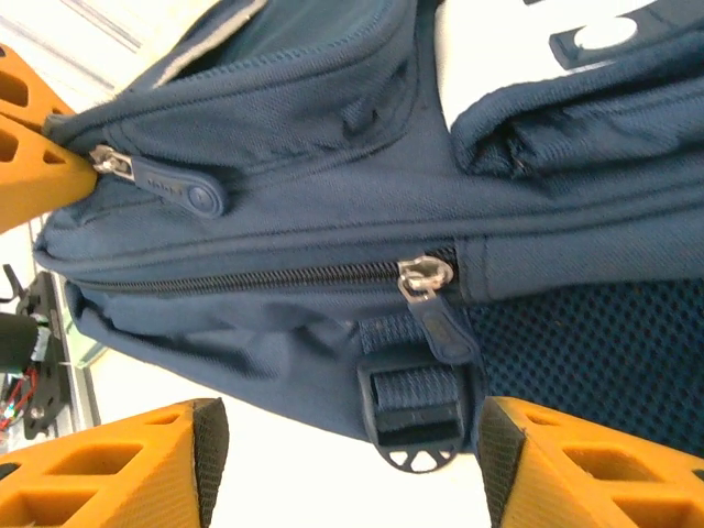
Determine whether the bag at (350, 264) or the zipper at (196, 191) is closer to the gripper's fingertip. The bag
